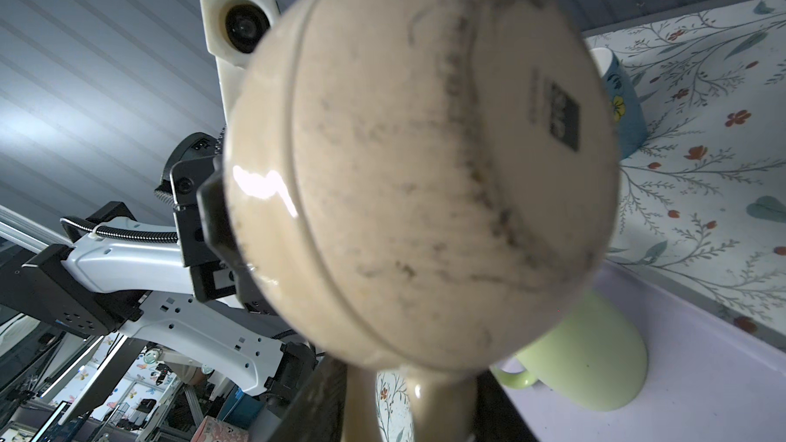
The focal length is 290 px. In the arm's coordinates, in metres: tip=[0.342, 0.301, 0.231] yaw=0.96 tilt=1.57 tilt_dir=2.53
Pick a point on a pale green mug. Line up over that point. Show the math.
Pale green mug: pixel (587, 358)
Spot straight below the gripper: below the picture
Gap right in the picture ≈ 0.018 m
Gap up in the picture ≈ 0.066 m
Picture right, in the arm's axes = (cos(yaw), sin(yaw)) = (cos(0.96), sin(0.96)) = (0.574, 0.819)
Picture up, in the arm's axes = (-sin(yaw), cos(yaw)) = (-0.819, 0.574)
Move = gap right × picture right + gap up × picture up = 0.018 × (0.574, 0.819) + 0.066 × (-0.819, 0.574) = (-0.044, 0.053) m
New position = tip + move = (0.342, 0.301) + (-0.044, 0.053) = (0.298, 0.354) m
Distance to move = √((-0.044)² + 0.053²) = 0.069 m
Lined up before the move (within 0.02 m)? 0.069 ≥ 0.02, so no
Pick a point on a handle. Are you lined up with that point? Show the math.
Handle: pixel (517, 380)
Spot straight below the gripper: below the picture
Gap right in the picture ≈ -0.054 m
Gap up in the picture ≈ 0.105 m
Picture right, in the arm's axes = (cos(yaw), sin(yaw)) = (cos(0.96), sin(0.96)) = (0.574, 0.819)
Picture up, in the arm's axes = (-sin(yaw), cos(yaw)) = (-0.819, 0.574)
Move = gap right × picture right + gap up × picture up = -0.054 × (0.574, 0.819) + 0.105 × (-0.819, 0.574) = (-0.117, 0.016) m
New position = tip + move = (0.342, 0.301) + (-0.117, 0.016) = (0.225, 0.317) m
Distance to move = √((-0.117)² + 0.016²) = 0.118 m
Lined up (within 0.02 m)? 0.118 ≥ 0.02, so no
